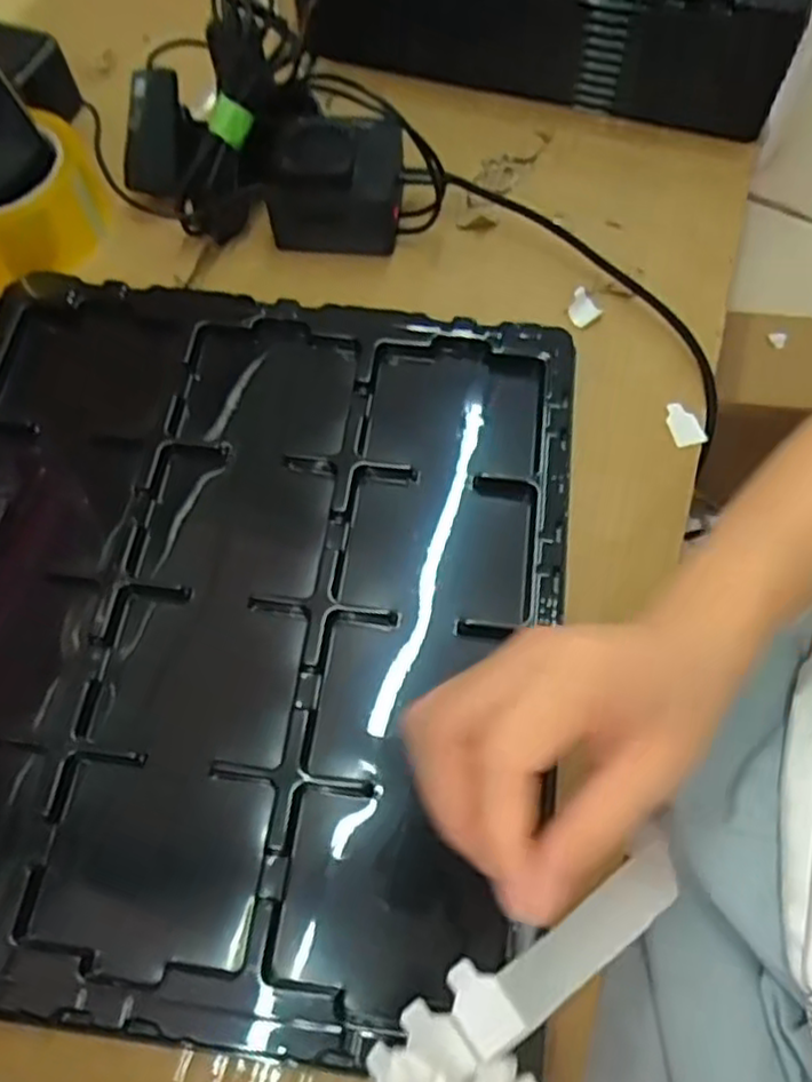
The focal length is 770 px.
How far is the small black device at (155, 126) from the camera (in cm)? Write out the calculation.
Endpoints: (153, 68), (151, 198)
Actual span ≈ 8.5 cm
Apparent span = √((153 - 151)² + (198 - 68)²) = 130 px
Depth = focal length × actual span / apparent span = 770 × 8.5 / 130 = 50.3 cm
